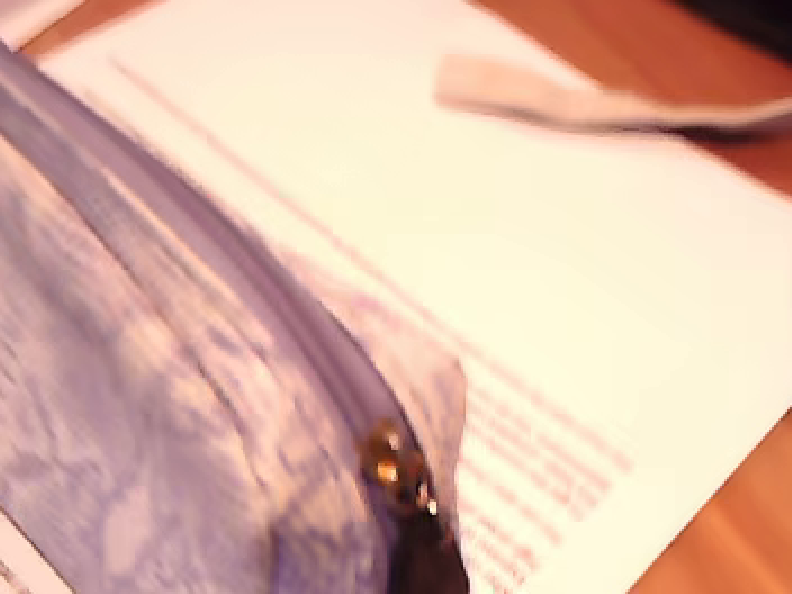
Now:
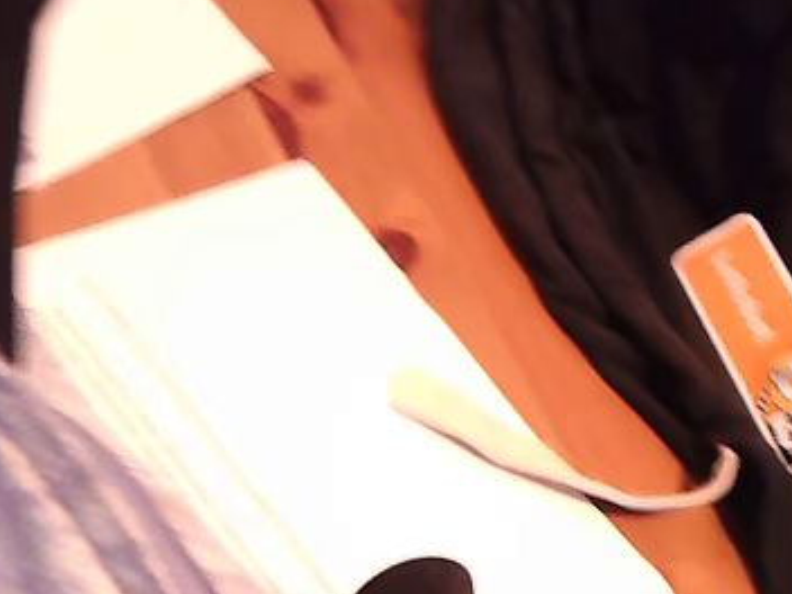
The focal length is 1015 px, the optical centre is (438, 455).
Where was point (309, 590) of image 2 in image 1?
[365, 279]
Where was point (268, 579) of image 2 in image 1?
[321, 275]
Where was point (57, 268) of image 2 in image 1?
[86, 59]
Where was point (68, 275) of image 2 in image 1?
[98, 62]
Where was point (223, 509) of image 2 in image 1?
[269, 224]
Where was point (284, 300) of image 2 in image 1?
[318, 35]
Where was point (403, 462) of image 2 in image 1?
[463, 150]
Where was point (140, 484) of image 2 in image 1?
hidden
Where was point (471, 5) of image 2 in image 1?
out of view
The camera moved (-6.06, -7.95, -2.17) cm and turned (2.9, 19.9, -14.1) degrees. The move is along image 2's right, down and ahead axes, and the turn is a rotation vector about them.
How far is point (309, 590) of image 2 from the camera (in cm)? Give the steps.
Same point in image 1: (365, 279)
Lens distortion: small
Corrected for the turn = (365, 279) rotated by (-2.9, -19.9, 14.1) degrees = (36, 260)
Shift in y = 260 - 590 = -330 px
Pixels from centre = 260 - 455 = -195 px
Depth = (focal length × move down - pixels from centre × move ahead) / shift = (1015 × (-7.95) - (-195) × (-2.17)) / (-330) = (-8069.25 - 423.15) / (-330) = -8492.4 / (-330) = 25.7 cm
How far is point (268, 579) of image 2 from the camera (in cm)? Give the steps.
Same point in image 1: (321, 275)
Lens distortion: small
Corrected for the turn = (321, 275) rotated by (-2.9, -19.9, 14.1) degrees = (-12, 241)
Shift in y = 241 - 579 = -338 px
Pixels from centre = 241 - 455 = -214 px
Depth = (focal length × move down - pixels from centre × move ahead) / shift = (1015 × (-7.95) - (-214) × (-2.17)) / (-338) = (-8069.25 - 464.38) / (-338) = -8533.63 / (-338) = 25.2 cm
